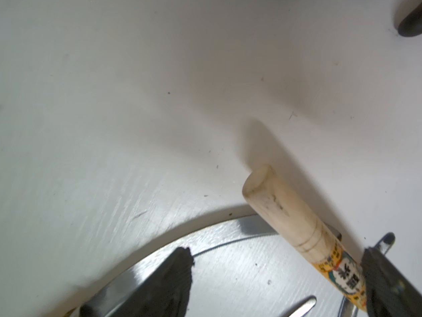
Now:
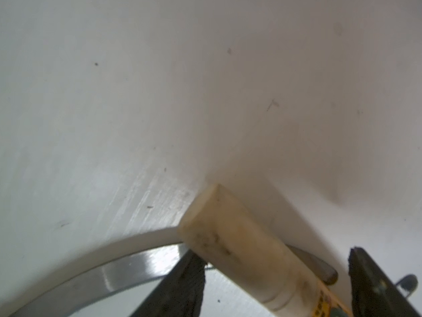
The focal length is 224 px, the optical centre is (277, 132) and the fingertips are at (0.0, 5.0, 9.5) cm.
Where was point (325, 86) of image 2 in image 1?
[327, 100]
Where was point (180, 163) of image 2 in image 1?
[228, 161]
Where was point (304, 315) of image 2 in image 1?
[326, 254]
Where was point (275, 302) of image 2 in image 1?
[308, 244]
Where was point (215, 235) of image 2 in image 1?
[273, 196]
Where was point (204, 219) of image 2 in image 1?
[266, 185]
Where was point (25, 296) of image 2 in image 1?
[110, 274]
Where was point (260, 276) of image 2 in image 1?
[299, 225]
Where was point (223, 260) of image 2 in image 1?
[277, 213]
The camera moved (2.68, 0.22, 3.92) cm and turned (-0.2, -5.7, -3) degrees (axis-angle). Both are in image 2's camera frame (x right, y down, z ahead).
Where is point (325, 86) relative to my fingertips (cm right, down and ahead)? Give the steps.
Same point in image 1: (327, 100)
Lens distortion: small
With the camera's turn undone = (327, 100) rotated by (0.2, 5.7, 3) degrees = (353, 102)
Parallax in x = 353 - 325 = 28 px
Pixels from centre = 353 - 277 = 76 px
Depth = (focal length * move right - pixels from centre * move ahead) / parallax = (224 * 2.68 - 76 * 3.92) / 28 = (600.32 - 297.92) / 28 = 302.4 / 28 = 10.8 cm
Right of the camera = (x - centre x) * depth / focal length = (325 - 277) * 10.8 / 224 = 2.3 cm
Down from the camera = (y - centre y) * depth / focal length = (86 - 132) * 10.8 / 224 = -2.2 cm
Offset = (right, down, depth) - fingertips = (2.3, -2.2, 10.8) - (0.0, 5.0, 9.5) = (2.3, -7.2, 1.3) cm
Would the fingertips close on that exact spot? no
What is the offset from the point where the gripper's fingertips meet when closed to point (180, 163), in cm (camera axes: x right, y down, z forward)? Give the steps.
Same point in image 1: (228, 161)
Lens distortion: small
With the camera's turn undone = (228, 161) rotated by (0.2, 5.7, 3) degrees = (250, 158)
Parallax in x = 250 - 180 = 70 px
Pixels from centre = 250 - 277 = -27 px
Depth = (focal length * move right - pixels from centre * move ahead) / parallax = (224 * 2.68 - (-27) * 3.92) / 70 = (600.32 - (-105.84)) / 70 = 706.16 / 70 = 10.1 cm
Right of the camera = (x - centre x) * depth / focal length = (180 - 277) * 10.1 / 224 = -4.4 cm
Down from the camera = (y - centre y) * depth / focal length = (163 - 132) * 10.1 / 224 = 1.4 cm
Offset = (right, down, depth) - fingertips = (-4.4, 1.4, 10.1) - (0.0, 5.0, 9.5) = (-4.4, -3.6, 0.6) cm
Would the fingertips close on that exact spot? no
